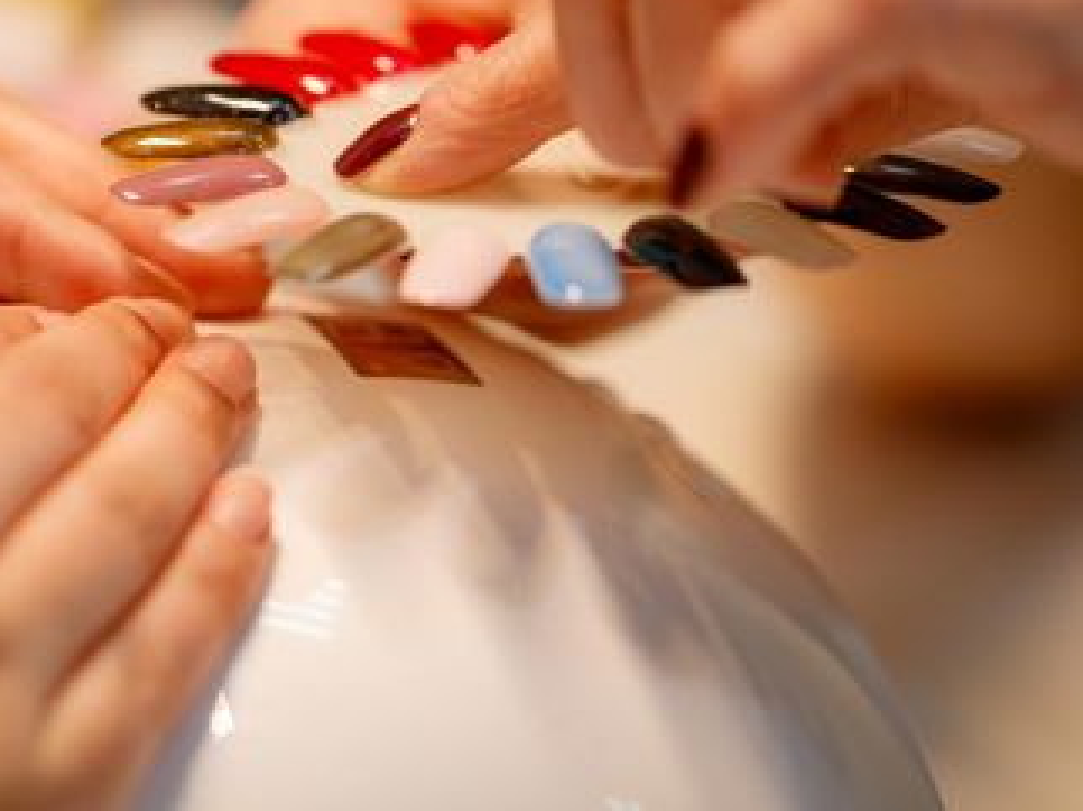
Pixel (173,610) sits 12.3 inches from the camera.
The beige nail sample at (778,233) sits 13.2 inches from the camera.
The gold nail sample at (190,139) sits 14.2 inches from the camera.
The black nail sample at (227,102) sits 14.6 inches from the camera.
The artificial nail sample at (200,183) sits 13.9 inches from the camera.
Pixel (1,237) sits 15.0 inches from the camera.
